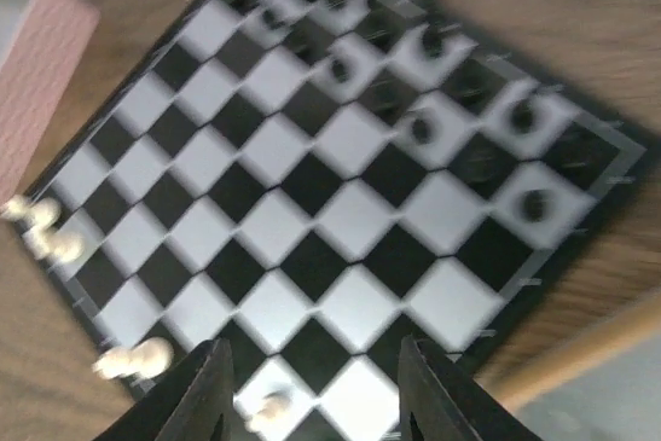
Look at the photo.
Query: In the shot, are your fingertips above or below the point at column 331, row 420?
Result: above
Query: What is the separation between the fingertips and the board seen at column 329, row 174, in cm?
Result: 17.1 centimetres
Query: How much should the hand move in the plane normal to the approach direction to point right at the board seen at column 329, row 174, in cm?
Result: right 0.8 centimetres, down 2.6 centimetres
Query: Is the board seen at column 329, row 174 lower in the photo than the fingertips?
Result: no
